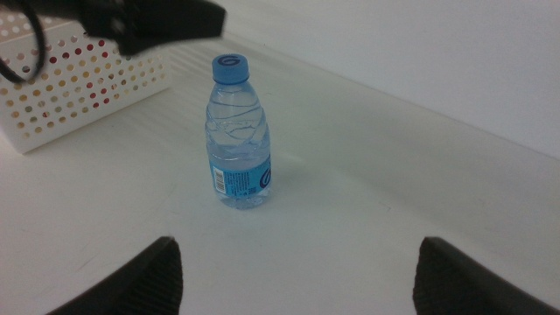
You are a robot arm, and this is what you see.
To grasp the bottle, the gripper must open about 2.5 in.
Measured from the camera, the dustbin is 20.2 in away.
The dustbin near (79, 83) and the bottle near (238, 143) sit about 10.7 in from each other.
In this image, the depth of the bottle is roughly 14.9 in.
